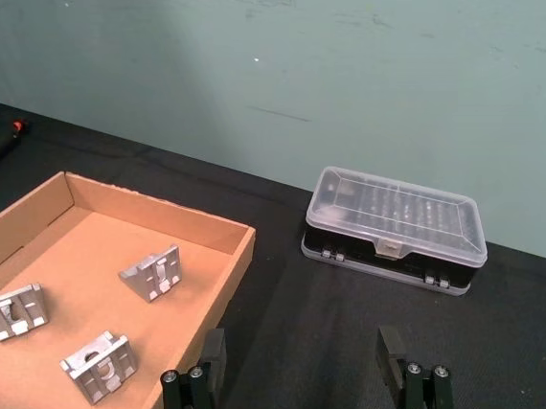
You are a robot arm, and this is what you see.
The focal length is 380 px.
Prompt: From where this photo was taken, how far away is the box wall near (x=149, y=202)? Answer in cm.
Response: 34.8 centimetres

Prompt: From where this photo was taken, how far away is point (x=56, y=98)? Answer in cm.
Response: 90.4 centimetres

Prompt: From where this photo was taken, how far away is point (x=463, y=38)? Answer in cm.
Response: 52.8 centimetres

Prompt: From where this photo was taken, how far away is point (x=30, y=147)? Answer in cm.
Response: 46.2 centimetres

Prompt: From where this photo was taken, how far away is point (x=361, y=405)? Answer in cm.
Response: 25.5 centimetres

